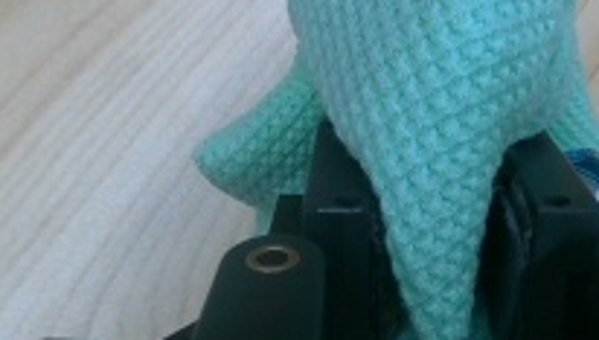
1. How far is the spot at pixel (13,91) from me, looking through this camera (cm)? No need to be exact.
17
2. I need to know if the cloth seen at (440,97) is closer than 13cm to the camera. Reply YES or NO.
YES
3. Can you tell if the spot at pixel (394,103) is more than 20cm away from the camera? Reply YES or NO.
NO
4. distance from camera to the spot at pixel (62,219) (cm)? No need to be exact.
17
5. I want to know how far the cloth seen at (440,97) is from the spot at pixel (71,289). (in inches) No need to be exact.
5
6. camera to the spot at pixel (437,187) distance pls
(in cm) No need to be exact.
8
